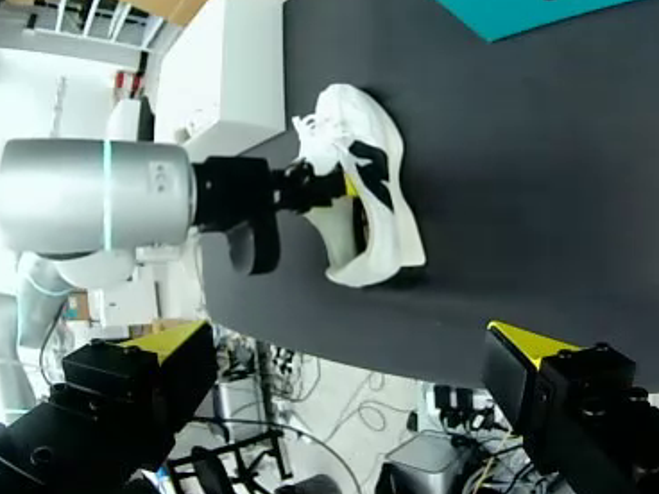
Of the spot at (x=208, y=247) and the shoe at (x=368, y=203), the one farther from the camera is the spot at (x=208, y=247).
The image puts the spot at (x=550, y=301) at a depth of 34.9 cm.
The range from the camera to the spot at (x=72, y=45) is 378.6 cm.
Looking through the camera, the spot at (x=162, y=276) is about 366.8 cm away.
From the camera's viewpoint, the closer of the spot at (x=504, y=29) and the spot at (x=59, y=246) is the spot at (x=59, y=246).
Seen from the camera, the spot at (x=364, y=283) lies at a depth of 45.6 cm.
